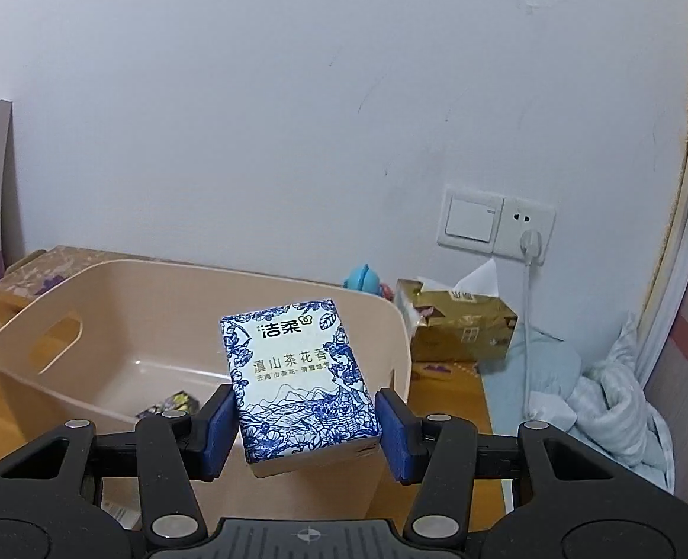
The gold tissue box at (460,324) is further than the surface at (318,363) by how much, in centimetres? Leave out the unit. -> 35.2
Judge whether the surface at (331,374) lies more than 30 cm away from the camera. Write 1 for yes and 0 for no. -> 0
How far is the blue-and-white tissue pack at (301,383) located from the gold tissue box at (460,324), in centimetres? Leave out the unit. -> 38.8
